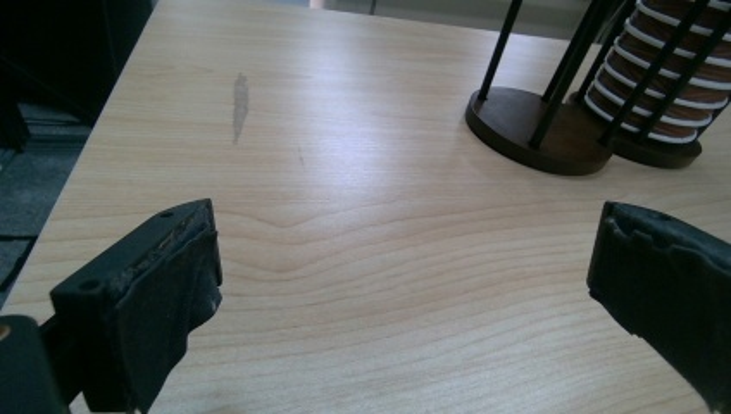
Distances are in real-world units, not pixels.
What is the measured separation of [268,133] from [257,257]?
0.315 ft

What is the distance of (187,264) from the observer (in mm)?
75

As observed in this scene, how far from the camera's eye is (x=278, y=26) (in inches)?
14.51

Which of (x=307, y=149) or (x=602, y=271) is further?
(x=307, y=149)

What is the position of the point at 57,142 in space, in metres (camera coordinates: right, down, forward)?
(-0.910, -0.192, 1.096)

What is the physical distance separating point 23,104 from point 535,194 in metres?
1.539

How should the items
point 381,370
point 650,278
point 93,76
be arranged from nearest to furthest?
point 650,278
point 381,370
point 93,76

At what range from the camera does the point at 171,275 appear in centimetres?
7.0

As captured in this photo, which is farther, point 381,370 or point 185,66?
point 185,66

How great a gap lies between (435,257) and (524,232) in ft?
0.193

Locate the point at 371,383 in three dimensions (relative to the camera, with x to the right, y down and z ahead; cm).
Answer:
(0.2, 5.8, 12.4)

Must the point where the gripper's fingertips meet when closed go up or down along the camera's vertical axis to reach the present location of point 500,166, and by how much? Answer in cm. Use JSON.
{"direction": "up", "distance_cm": 2.8}

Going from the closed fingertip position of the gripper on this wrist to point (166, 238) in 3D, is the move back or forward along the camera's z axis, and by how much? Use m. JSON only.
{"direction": "back", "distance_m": 0.041}

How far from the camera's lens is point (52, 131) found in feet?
3.674

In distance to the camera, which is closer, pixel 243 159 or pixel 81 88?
pixel 243 159

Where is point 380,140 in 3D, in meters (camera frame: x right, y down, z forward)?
(0.009, -0.043, 0.239)

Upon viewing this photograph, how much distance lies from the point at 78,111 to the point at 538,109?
4.434ft

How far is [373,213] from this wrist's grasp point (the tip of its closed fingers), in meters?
0.075

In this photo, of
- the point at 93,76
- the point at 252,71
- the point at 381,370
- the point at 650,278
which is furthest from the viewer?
the point at 93,76

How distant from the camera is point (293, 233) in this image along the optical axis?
16.7 centimetres

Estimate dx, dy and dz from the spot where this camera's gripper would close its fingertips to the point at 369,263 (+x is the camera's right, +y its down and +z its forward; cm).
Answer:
(-0.8, 2.2, 5.1)

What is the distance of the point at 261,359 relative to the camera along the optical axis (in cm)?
12.3

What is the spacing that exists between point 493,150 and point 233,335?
0.667ft

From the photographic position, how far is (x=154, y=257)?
66mm

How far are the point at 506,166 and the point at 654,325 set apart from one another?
0.184 m

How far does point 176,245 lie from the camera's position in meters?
0.072

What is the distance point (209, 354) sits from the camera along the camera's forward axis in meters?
0.121
